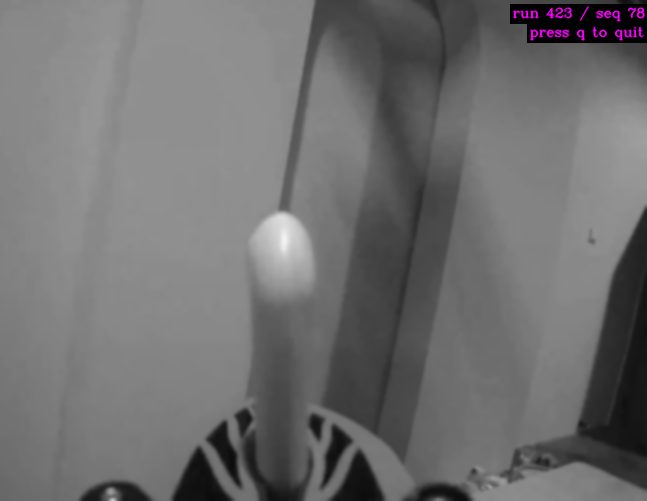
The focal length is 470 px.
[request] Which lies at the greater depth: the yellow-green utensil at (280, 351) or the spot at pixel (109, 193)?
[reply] That's the spot at pixel (109, 193).
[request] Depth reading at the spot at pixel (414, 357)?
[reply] Roughly 1.93 m from the viewpoint.
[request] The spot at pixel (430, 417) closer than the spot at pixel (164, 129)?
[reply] No.
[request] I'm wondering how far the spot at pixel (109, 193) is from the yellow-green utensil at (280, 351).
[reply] approx 1.19 m
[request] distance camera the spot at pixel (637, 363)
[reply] 3.52 m, roughly.
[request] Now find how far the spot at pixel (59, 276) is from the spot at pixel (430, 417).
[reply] That's roughly 1.52 m.
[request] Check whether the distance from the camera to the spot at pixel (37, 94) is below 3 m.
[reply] Yes.
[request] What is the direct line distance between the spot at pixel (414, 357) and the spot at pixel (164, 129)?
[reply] Somewhere around 1.32 m.
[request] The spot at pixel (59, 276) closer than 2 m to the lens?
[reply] Yes.
